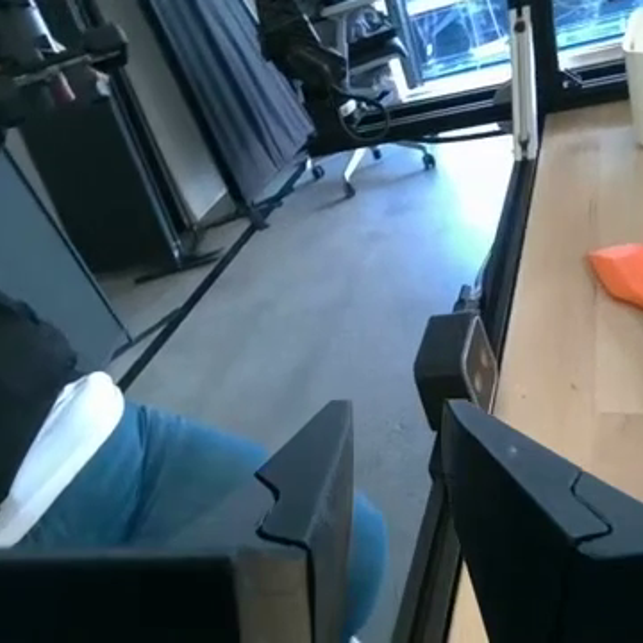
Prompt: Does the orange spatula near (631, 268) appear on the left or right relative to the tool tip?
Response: right

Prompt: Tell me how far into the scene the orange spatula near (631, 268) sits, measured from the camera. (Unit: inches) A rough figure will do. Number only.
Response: 14

